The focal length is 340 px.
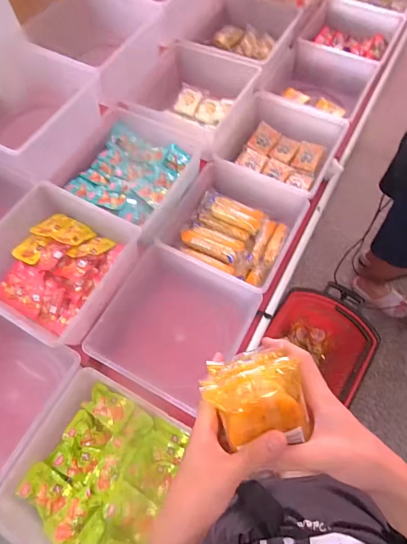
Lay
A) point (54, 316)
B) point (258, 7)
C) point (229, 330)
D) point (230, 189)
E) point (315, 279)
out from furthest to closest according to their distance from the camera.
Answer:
point (315, 279)
point (258, 7)
point (230, 189)
point (229, 330)
point (54, 316)

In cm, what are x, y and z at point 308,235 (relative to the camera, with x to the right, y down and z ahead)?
(30.1, -10.4, 96.5)

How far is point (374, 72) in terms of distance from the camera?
1.05 meters

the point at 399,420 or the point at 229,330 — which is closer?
the point at 229,330

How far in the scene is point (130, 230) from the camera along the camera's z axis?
0.74m

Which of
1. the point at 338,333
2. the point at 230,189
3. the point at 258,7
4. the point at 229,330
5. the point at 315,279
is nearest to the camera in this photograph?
the point at 229,330

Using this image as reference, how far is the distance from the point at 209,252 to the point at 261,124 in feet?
1.57

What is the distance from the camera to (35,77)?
3.025 ft

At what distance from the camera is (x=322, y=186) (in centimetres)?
104.8

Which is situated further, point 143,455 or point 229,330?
point 229,330

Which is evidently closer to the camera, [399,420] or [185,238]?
[185,238]

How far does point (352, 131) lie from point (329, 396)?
1022 mm

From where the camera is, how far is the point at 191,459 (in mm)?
322

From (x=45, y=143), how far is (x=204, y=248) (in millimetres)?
443

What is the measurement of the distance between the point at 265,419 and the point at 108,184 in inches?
28.48

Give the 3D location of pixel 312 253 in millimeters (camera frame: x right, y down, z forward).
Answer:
(565, -97, 1743)

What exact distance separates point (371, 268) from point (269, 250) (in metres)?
1.02

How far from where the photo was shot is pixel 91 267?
78.7 centimetres

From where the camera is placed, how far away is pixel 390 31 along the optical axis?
1.14m

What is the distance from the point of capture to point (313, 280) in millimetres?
1793

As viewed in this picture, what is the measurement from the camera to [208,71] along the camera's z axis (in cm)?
106.9

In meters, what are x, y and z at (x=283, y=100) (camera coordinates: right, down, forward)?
(0.239, -0.514, 1.014)

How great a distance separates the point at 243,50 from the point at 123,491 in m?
1.25
